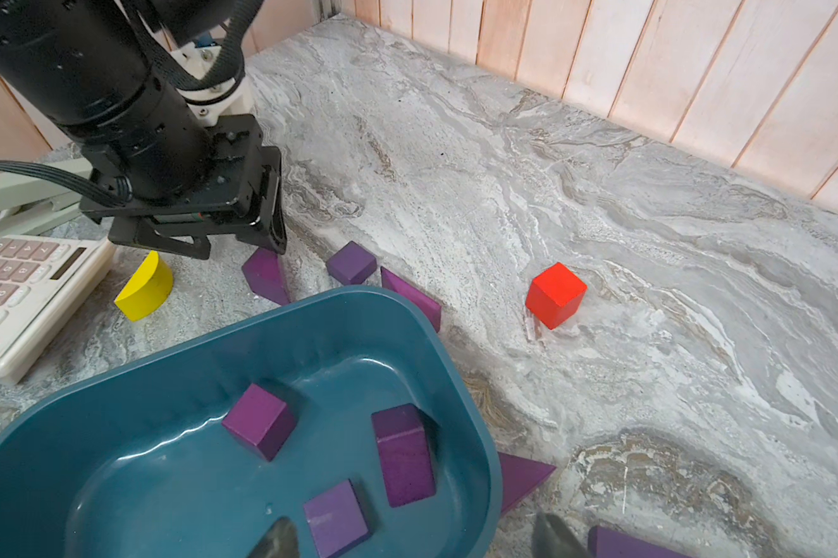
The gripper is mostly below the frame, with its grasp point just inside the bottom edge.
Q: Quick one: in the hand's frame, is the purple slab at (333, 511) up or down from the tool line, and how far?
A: down 12.4 centimeters
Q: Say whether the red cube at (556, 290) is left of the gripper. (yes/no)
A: no
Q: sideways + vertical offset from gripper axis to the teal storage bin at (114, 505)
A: left 19.0 centimeters and down 13.6 centimeters
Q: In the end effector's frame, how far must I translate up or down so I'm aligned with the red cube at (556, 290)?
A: down 4.9 centimeters
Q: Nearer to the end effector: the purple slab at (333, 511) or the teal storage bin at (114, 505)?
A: the purple slab
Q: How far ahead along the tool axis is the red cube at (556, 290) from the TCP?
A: 22.7 centimeters
